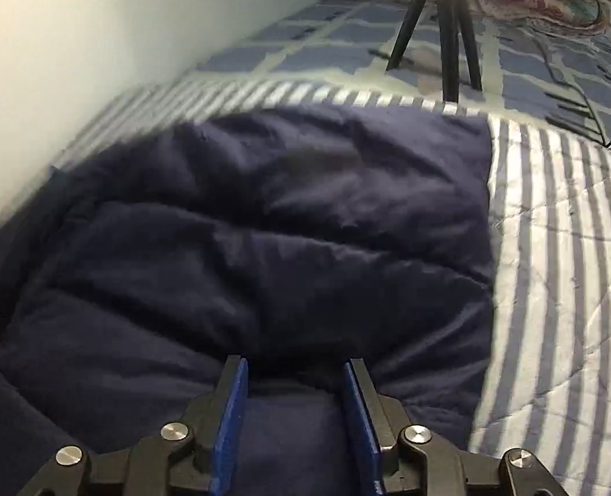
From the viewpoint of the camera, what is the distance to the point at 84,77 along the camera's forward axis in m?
0.41

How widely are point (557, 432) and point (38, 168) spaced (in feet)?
1.99

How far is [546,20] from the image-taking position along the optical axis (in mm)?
568

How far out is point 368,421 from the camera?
7.9cm

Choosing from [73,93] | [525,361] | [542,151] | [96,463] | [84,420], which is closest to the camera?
[96,463]

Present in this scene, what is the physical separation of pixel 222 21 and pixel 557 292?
734 mm

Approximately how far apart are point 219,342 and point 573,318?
18.8 centimetres

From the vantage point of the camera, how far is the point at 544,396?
134mm

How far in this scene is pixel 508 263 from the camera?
0.19 meters

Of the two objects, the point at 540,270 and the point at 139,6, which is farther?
the point at 139,6

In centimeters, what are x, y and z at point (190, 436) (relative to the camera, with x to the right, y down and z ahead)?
(-2.5, 4.1, 6.8)

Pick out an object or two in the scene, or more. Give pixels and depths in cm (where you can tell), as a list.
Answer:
- striped bed [576,288]: 17.0 cm
- dark blue padded jacket [263,242]

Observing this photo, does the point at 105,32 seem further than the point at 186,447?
Yes

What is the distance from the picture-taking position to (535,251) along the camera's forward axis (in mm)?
193

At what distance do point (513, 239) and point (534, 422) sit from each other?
0.384ft

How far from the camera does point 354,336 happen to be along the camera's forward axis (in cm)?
12.9

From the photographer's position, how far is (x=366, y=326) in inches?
5.14

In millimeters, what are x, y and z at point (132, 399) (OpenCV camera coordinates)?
(-63, 55, 111)
